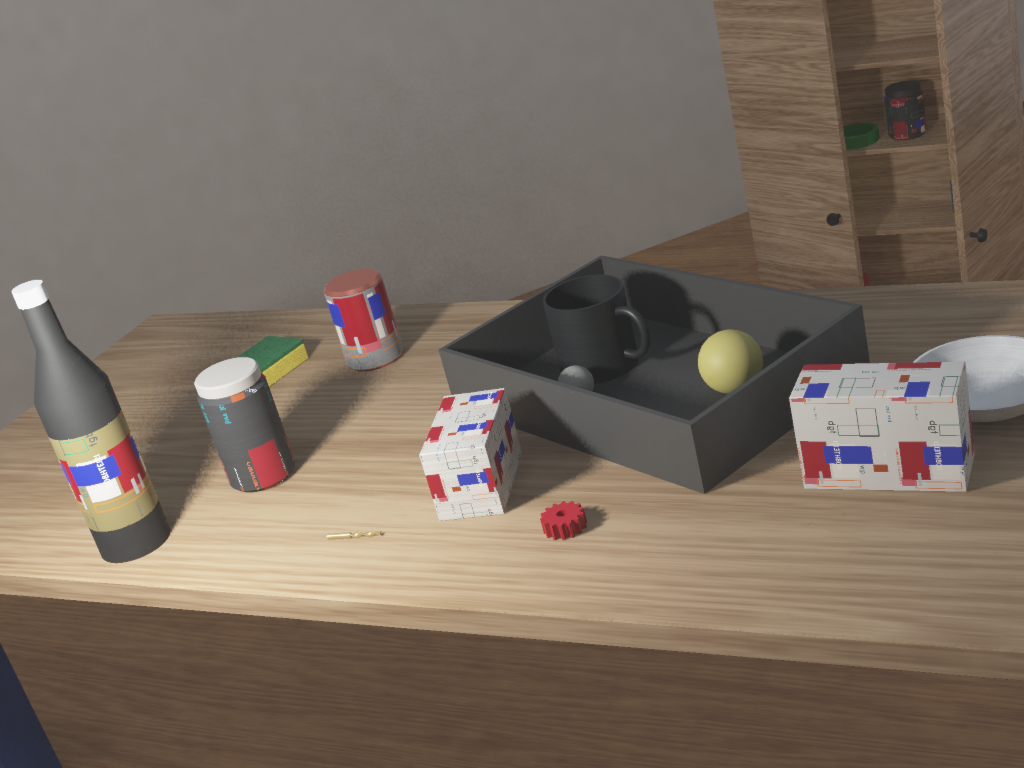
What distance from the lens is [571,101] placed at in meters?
3.966

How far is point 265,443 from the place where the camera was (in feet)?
4.849

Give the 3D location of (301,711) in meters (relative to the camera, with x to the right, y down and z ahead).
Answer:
(-0.395, 0.615, 2.593)

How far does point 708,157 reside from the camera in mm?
4179

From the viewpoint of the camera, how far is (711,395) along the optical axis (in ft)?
4.750

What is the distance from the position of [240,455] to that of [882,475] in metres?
0.668

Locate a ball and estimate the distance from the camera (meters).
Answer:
[729,360], 1.400 meters

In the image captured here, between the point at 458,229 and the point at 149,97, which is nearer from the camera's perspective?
the point at 149,97

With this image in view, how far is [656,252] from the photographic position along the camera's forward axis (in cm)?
417.2

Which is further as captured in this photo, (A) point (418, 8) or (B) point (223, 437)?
(A) point (418, 8)

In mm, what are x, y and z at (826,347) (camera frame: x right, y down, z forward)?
(311, -36, 1366)

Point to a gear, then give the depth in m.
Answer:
[563, 520], 1.276 m

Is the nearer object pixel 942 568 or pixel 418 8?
pixel 942 568

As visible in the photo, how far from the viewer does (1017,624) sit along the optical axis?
103.1 centimetres

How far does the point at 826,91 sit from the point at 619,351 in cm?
143.9

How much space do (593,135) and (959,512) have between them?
2978 millimetres

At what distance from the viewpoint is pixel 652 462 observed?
1.328 meters

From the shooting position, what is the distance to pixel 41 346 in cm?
134.7

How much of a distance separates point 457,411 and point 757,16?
170.0 cm
